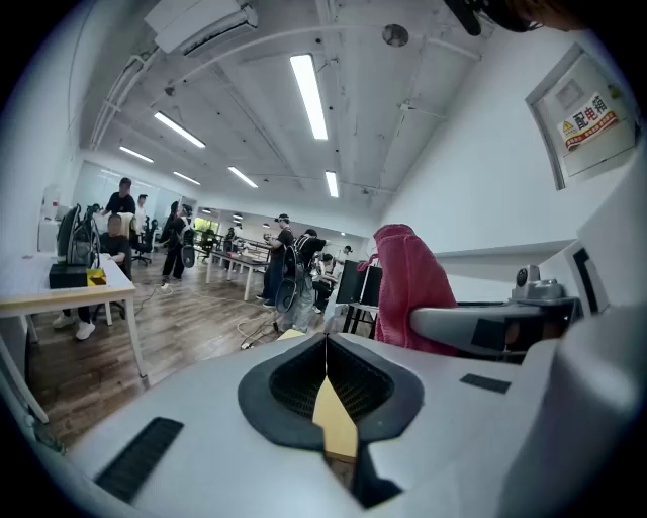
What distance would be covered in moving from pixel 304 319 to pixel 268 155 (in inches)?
163.04

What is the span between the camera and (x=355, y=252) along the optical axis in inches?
205.70

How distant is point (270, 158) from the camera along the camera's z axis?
3690 mm

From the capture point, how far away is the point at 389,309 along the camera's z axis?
13.5 centimetres

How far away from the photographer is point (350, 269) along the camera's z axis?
158.9 cm

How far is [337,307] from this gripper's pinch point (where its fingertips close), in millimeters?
1938

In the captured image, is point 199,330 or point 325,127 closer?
point 199,330

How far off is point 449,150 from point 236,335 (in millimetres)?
3366

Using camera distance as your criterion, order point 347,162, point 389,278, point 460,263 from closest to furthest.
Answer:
point 389,278 < point 460,263 < point 347,162

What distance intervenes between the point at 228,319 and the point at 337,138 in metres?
3.644

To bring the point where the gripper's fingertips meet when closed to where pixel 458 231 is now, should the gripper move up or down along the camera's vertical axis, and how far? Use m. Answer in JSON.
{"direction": "up", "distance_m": 0.275}

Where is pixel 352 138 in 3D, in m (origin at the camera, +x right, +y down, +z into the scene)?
(0.523, -2.221, 2.388)

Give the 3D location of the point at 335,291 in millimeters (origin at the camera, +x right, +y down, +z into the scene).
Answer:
(160, 500, 2179)

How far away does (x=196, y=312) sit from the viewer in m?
1.772

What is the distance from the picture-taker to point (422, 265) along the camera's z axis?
0.131 metres

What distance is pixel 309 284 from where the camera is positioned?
6.879 feet

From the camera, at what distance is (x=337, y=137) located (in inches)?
96.96

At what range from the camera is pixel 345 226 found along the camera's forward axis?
5.090m

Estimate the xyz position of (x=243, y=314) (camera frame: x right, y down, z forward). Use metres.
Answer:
(-1.304, 0.913, 2.211)

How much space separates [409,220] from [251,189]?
5.466 metres

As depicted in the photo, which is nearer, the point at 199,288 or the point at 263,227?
the point at 199,288

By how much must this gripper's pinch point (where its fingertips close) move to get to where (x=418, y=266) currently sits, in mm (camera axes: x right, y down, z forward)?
(81, -45, 21)

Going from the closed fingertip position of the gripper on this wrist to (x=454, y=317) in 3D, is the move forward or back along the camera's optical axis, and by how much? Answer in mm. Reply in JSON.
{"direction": "back", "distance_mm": 23}

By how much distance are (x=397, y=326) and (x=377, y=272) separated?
5.824ft

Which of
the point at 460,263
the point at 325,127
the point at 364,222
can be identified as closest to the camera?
the point at 460,263

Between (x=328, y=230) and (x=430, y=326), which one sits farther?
(x=328, y=230)

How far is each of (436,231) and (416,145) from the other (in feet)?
5.752
